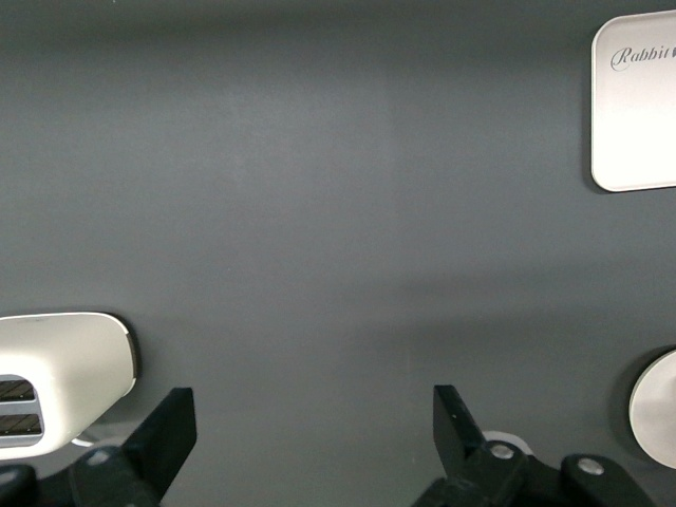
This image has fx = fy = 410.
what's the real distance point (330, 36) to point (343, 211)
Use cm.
The distance is about 22.7 cm.
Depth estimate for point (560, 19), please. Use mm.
It's roughly 519 mm from the lens.
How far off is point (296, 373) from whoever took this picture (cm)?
The camera is 60.4 cm from point (296, 373).
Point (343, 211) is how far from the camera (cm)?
Somewhere near 56.5 cm.
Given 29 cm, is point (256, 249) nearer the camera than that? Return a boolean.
false
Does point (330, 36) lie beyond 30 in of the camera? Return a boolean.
false
